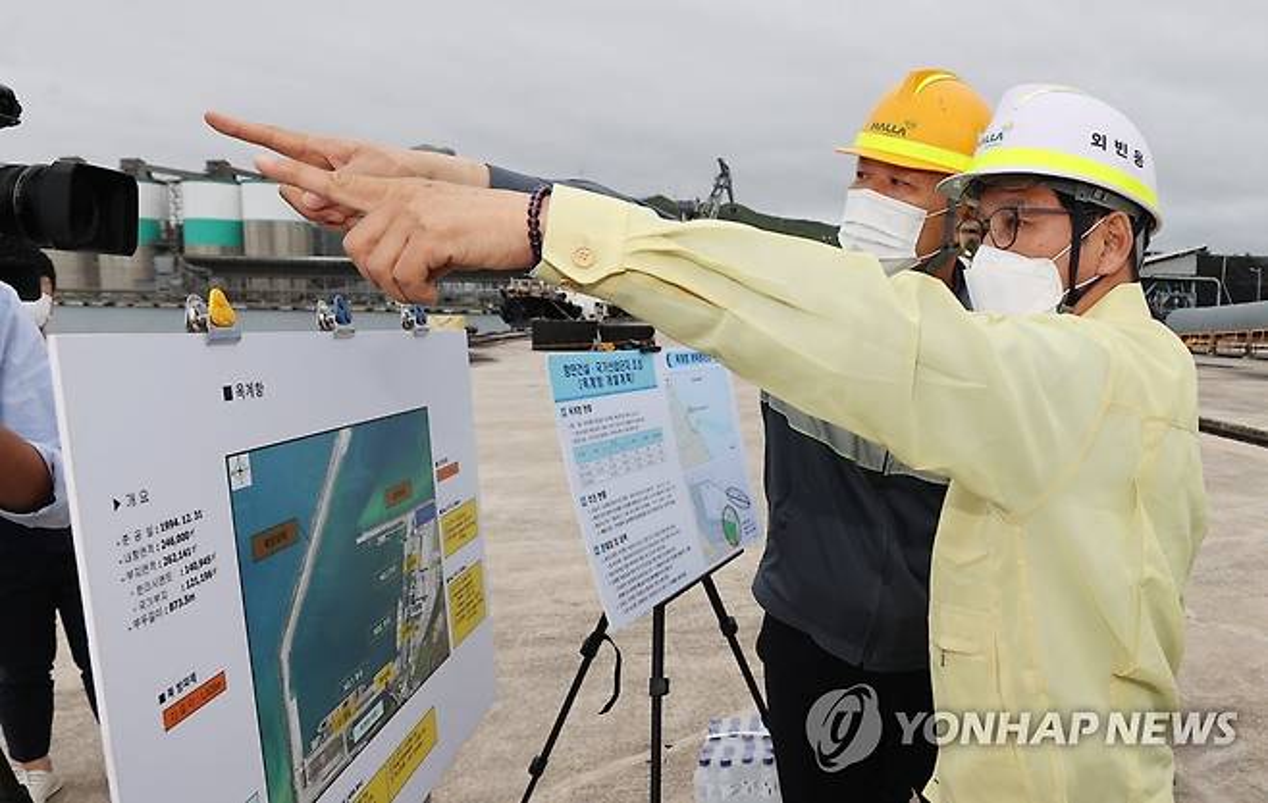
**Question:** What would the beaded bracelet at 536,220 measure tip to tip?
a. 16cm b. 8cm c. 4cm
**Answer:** b.

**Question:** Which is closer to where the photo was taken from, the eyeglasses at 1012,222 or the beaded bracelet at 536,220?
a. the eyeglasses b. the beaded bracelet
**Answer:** b.

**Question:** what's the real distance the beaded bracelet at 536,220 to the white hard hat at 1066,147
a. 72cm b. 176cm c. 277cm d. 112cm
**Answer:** a.

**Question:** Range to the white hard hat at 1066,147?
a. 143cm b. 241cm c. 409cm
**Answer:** a.

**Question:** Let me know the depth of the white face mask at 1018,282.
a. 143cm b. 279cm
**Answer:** a.

